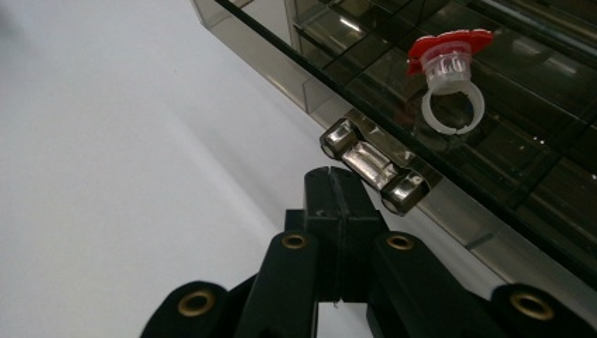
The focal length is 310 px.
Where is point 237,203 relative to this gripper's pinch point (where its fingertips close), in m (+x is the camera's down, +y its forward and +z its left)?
(0.014, 0.073, 0.046)

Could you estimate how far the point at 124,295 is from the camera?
6.73 inches

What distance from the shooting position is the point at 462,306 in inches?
2.04

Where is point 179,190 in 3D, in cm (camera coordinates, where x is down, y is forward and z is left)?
(1.4, 19.4, 7.5)

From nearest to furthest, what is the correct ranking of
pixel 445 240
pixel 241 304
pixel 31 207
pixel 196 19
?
pixel 241 304
pixel 445 240
pixel 31 207
pixel 196 19

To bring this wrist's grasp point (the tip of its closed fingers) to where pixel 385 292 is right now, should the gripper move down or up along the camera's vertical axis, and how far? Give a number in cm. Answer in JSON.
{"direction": "down", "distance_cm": 2.0}

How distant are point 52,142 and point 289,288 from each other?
0.822 ft

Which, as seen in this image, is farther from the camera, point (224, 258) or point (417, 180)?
point (224, 258)

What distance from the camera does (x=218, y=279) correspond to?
168 millimetres

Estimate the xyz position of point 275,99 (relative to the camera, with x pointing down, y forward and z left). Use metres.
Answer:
(-0.049, 0.214, 0.016)

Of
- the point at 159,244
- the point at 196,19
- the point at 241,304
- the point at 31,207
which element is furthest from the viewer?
the point at 196,19

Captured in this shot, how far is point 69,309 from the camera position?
172 millimetres

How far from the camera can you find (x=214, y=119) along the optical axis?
8.45 inches

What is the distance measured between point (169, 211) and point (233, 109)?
0.081 metres

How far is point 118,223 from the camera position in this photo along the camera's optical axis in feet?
0.624

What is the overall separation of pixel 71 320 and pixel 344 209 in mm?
180

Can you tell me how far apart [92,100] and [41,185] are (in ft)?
0.238

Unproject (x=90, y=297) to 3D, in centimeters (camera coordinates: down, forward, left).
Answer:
(7.3, 17.3, 11.8)

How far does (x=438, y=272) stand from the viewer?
61 mm

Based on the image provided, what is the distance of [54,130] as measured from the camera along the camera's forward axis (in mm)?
231

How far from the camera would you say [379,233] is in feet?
0.251

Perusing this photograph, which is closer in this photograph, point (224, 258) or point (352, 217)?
point (352, 217)

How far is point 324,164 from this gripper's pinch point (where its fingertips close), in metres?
0.077

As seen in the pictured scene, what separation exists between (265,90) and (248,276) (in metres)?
0.126

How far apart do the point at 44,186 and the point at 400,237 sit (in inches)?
9.55

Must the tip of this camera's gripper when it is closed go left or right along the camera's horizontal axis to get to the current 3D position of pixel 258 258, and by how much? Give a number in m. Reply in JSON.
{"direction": "left", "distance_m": 0.031}
